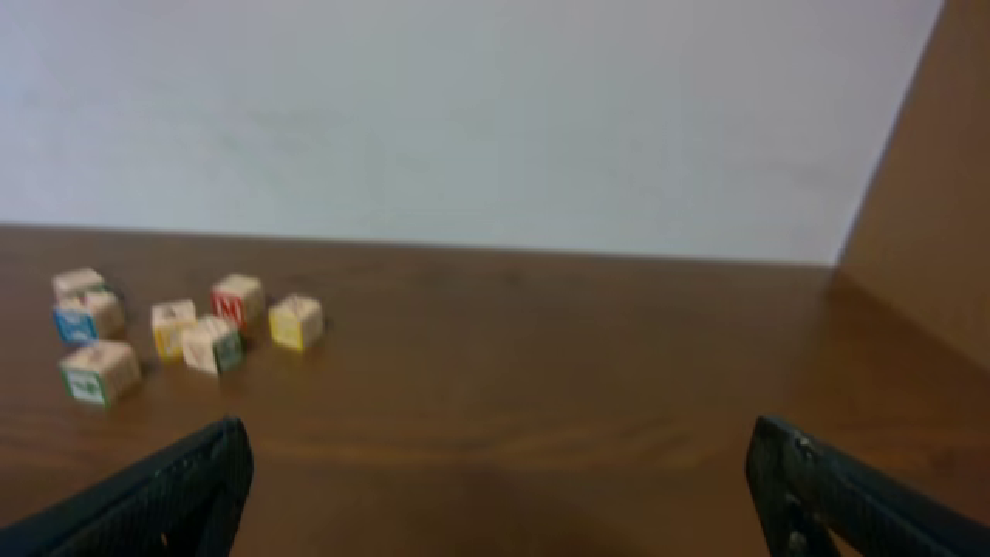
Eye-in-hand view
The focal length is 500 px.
TCP approach distance the red-faced cube at x=238, y=294 = 31 centimeters
TCP to the apple-marked block at x=174, y=314 along tool axis = 27 centimeters
hand lateral shift for the red-faced cube at x=238, y=294 = Left 22 centimeters
